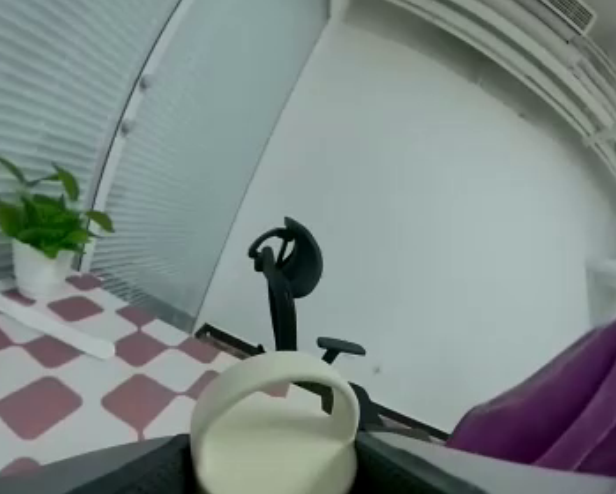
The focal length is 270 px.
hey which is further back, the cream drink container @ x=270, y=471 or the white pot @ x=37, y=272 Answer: the white pot
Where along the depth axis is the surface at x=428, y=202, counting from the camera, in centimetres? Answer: 175 cm
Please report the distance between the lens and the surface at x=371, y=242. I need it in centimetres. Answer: 173 cm
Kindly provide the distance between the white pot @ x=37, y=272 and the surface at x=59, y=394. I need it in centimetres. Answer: 22 cm
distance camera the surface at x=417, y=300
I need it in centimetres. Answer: 177 cm
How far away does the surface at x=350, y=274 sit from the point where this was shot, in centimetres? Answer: 173 cm
